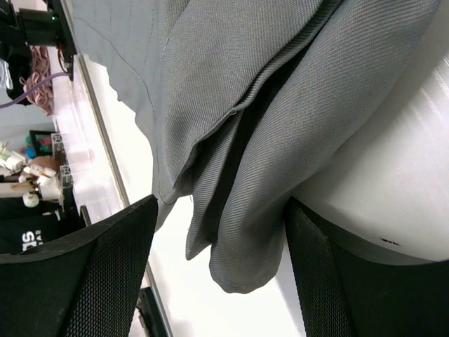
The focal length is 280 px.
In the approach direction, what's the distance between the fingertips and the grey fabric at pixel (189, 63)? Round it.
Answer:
2 cm
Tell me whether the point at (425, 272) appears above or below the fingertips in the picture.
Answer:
below
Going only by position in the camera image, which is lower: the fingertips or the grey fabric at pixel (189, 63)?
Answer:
the fingertips
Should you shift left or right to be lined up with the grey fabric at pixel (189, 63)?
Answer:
left
